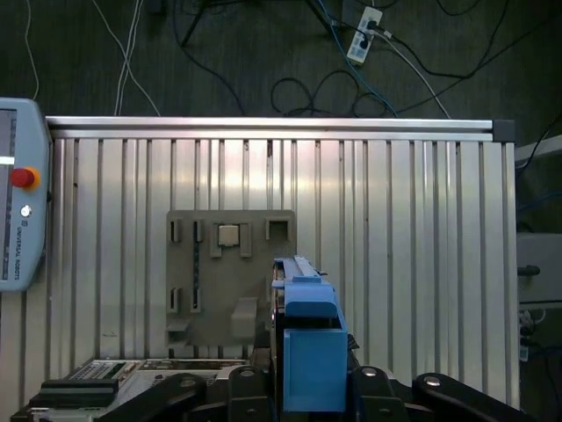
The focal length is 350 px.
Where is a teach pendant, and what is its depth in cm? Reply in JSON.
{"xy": [18, 202], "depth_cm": 52.6}
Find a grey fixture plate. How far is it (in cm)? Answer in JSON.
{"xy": [229, 273], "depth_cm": 56.2}
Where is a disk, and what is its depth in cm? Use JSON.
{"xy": [306, 339], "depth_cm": 11.7}
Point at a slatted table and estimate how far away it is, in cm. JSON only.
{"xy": [395, 263], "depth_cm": 57.9}
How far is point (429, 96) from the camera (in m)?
1.455
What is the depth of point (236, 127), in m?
0.580
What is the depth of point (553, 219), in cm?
145.9
